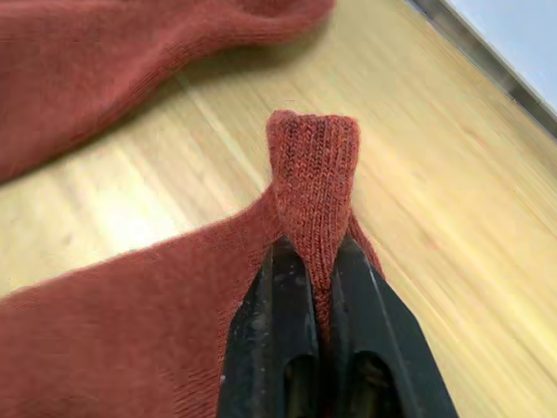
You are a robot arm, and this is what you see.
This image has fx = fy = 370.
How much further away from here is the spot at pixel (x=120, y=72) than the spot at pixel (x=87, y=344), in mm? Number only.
40
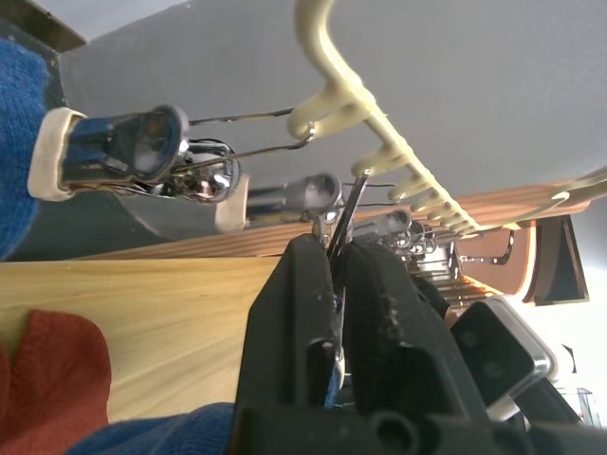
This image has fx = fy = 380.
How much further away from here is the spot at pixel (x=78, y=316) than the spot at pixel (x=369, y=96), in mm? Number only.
172
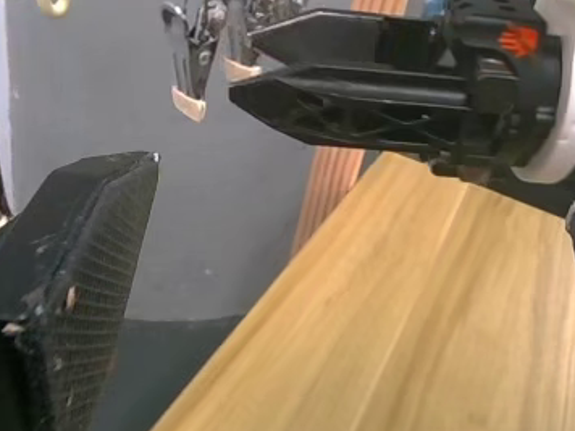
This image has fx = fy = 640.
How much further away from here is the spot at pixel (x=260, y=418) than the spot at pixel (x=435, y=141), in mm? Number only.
202
